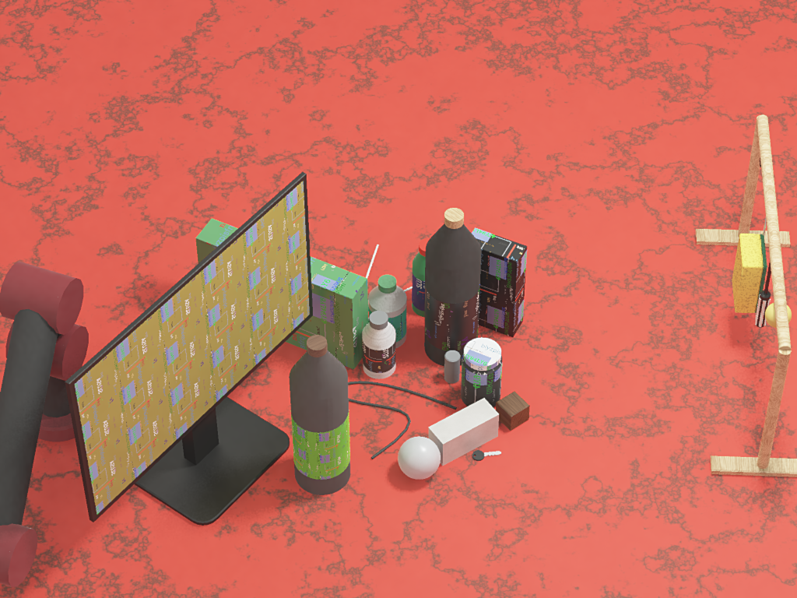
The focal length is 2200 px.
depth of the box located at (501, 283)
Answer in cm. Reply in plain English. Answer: Roughly 355 cm from the viewpoint.
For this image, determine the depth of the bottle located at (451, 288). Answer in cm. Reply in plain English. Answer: 345 cm or so.
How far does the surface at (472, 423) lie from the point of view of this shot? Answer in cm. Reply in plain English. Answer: The camera is 344 cm from the surface at (472, 423).
